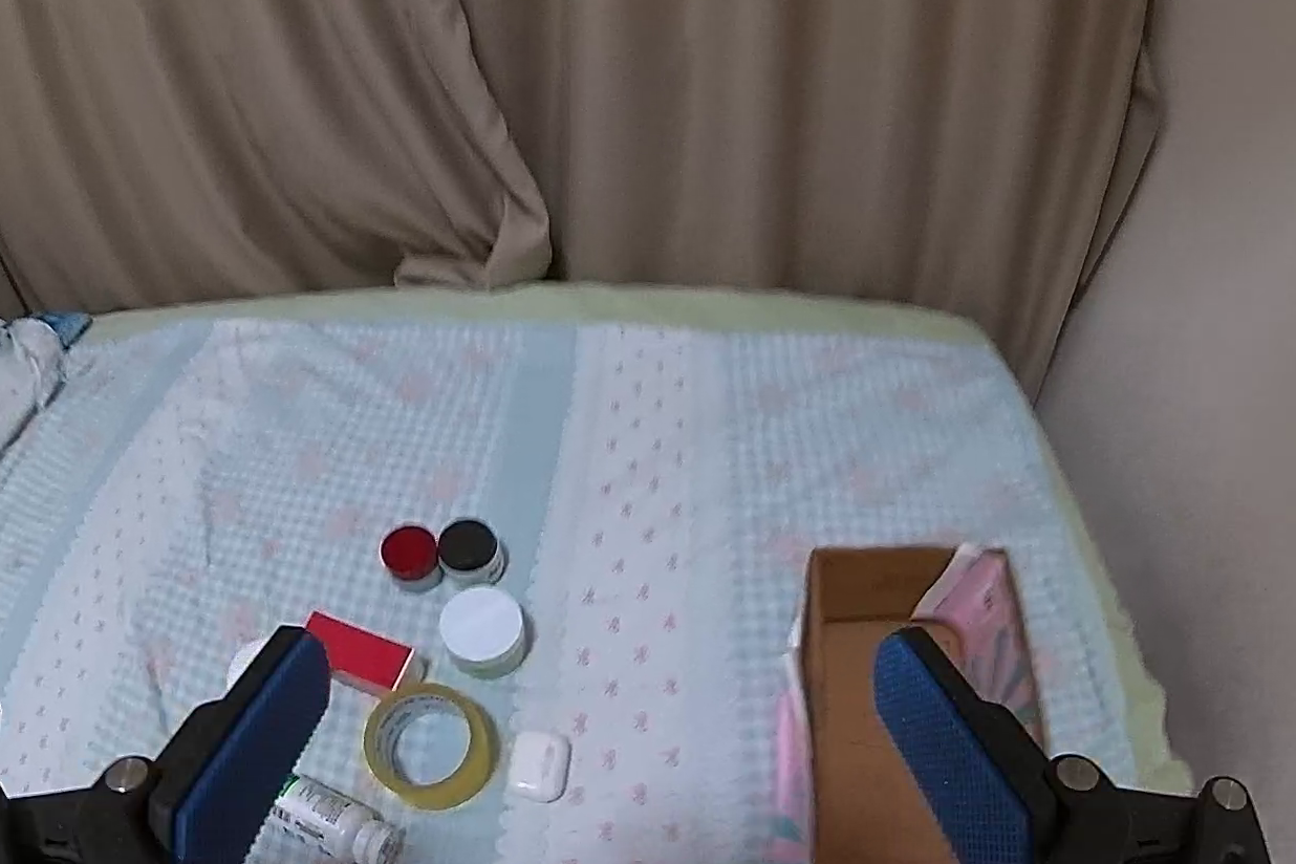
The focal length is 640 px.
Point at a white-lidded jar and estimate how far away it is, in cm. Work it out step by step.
Location: (480, 627)
Opposite edges: (453, 663), (516, 600)
Size in the image = sqrt((516 - 453)^2 + (663 - 600)^2) = 89 px
Physical size: about 7.5 cm
Depth = focal length * physical size / size in the image = 640 * 7.5 / 89 = 53.9 cm
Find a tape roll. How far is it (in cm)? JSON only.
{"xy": [431, 744], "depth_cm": 46.6}
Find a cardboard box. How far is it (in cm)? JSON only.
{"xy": [887, 795], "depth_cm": 40.4}
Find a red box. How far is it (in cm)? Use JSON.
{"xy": [363, 648], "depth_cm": 49.2}
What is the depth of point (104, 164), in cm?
87.6
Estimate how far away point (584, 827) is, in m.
0.42
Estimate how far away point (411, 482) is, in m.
0.66
